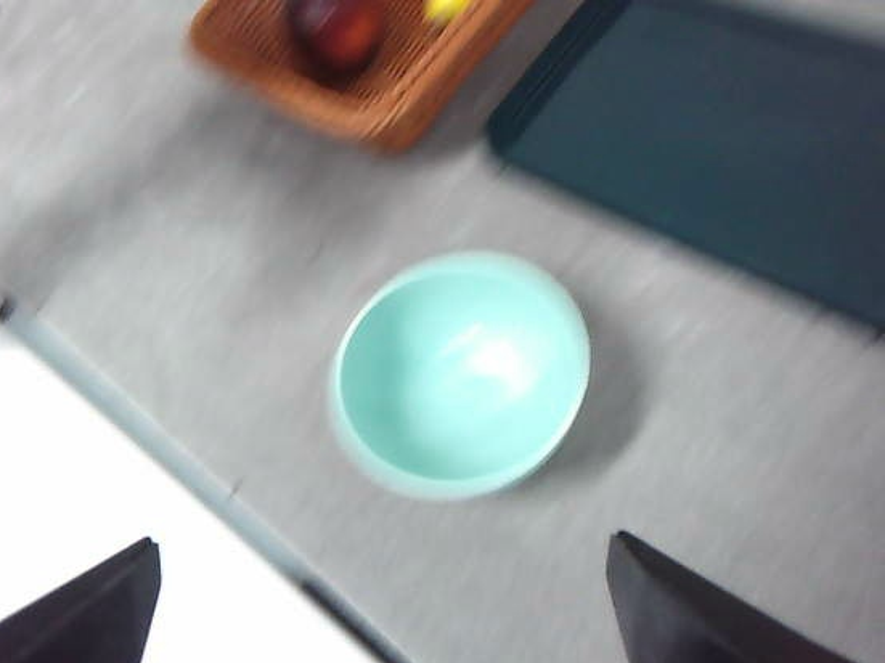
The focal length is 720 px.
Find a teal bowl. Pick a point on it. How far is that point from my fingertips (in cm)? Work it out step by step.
Where the fingertips would meet: pixel (389, 557), depth: about 12.3 cm
Teal bowl: pixel (463, 373), depth: about 39.1 cm
Forward = object depth - fingertip depth = 39.1 - 12.3 = 26.8 cm
Right of the fingertips: about 4.2 cm
Down from the fingertips: about -3.5 cm
Total distance = sqrt(forward^2 + right^2 + down^2) = sqrt(26.8^2 + 4.2^2 + (-3.5)^2) = 27.4 cm
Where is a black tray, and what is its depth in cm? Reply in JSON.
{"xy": [726, 145], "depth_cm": 39.0}
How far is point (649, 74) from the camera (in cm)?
42.4
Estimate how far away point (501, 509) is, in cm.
35.7
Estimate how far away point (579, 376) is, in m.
0.329
